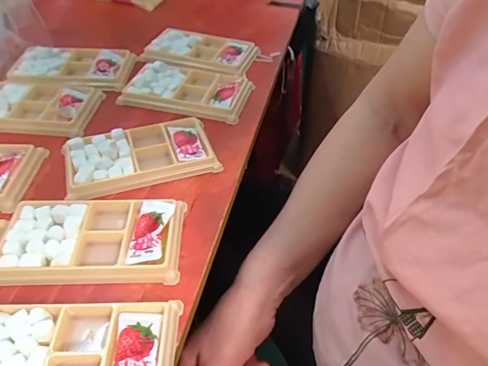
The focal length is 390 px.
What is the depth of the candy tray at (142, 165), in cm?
36.5
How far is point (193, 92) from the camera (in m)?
0.433
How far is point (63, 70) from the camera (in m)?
0.452
